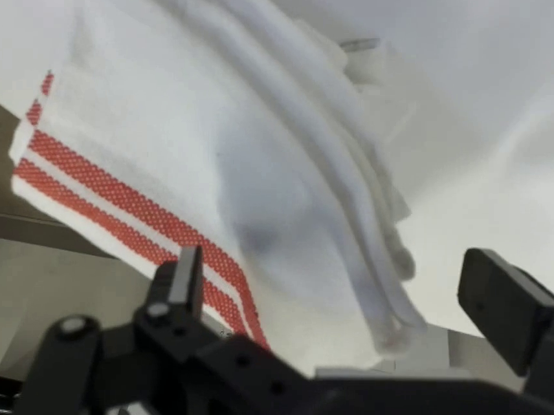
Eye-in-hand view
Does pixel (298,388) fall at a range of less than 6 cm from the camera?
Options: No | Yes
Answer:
No
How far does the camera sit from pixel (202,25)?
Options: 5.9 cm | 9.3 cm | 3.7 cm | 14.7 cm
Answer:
14.7 cm
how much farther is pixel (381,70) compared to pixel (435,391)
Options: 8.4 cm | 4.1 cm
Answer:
8.4 cm
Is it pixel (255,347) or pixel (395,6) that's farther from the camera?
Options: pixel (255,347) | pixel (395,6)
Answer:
pixel (395,6)
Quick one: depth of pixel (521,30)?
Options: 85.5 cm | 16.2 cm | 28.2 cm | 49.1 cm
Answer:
16.2 cm
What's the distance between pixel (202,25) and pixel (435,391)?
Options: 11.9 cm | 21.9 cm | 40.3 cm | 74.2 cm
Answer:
11.9 cm
